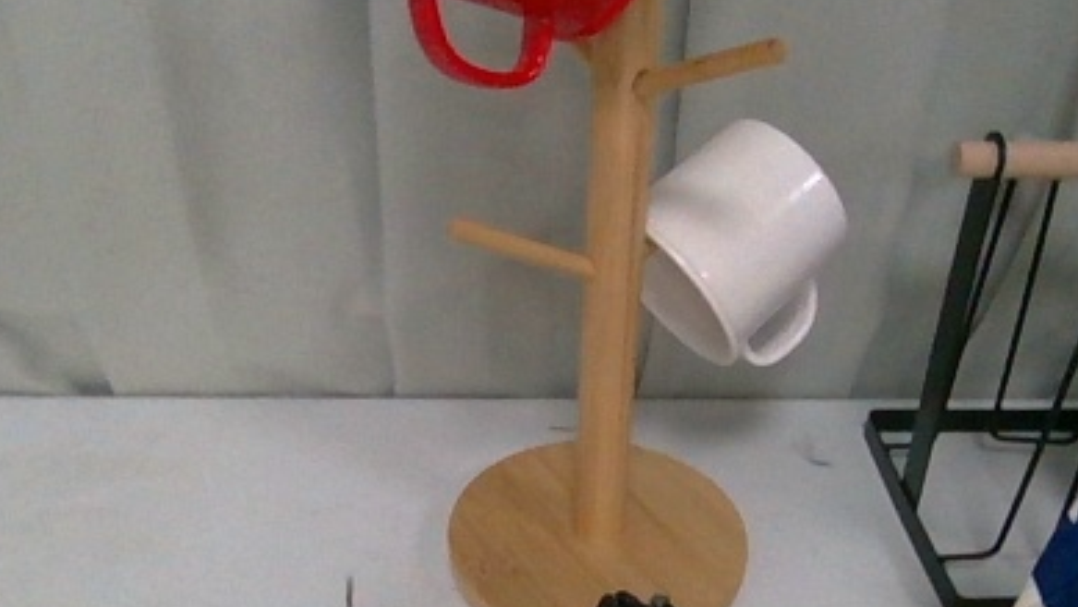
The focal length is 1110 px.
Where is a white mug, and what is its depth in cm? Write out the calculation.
Location: (749, 214)
Endpoints: (697, 353), (776, 131)
Apparent size = √((776 − 697)² + (353 − 131)²) = 236 px
True size ≈ 9.0 cm
Depth = focal length × true size ÷ apparent size = 1110 × 9.0 ÷ 236 = 42.3 cm
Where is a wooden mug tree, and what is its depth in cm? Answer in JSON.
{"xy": [563, 522], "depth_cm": 47.1}
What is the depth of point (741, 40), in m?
0.431
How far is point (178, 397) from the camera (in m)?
0.569
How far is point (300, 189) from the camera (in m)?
0.475
